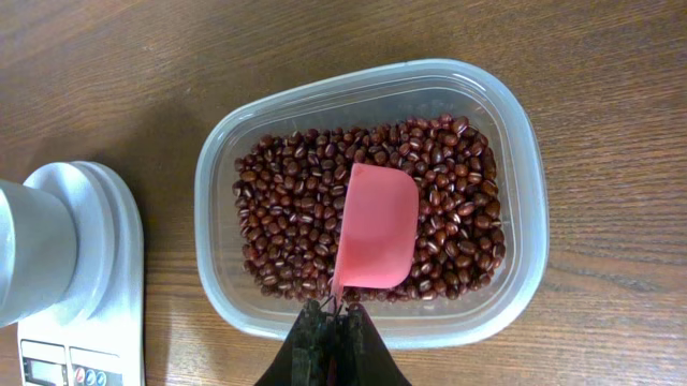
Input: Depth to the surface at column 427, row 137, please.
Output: Roughly 18 cm.
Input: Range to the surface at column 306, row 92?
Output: Roughly 17 cm.
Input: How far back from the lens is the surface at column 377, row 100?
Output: Roughly 17 cm.
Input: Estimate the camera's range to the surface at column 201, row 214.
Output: Roughly 18 cm.
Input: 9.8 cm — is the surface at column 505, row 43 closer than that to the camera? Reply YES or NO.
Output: NO.
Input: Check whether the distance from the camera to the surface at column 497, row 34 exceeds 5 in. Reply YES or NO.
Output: YES.
